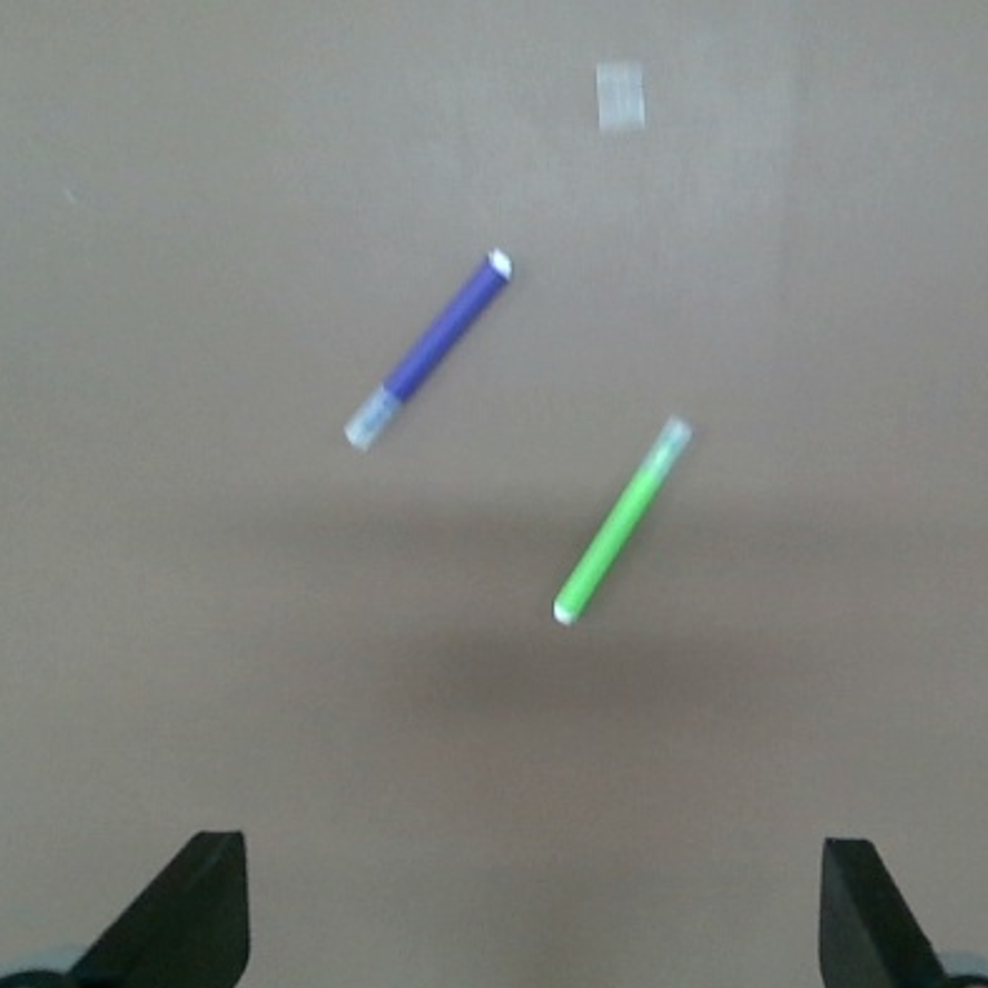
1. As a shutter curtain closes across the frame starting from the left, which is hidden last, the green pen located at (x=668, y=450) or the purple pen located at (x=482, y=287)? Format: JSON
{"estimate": "the green pen"}
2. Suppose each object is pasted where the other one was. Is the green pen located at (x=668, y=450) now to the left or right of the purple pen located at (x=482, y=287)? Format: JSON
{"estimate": "left"}
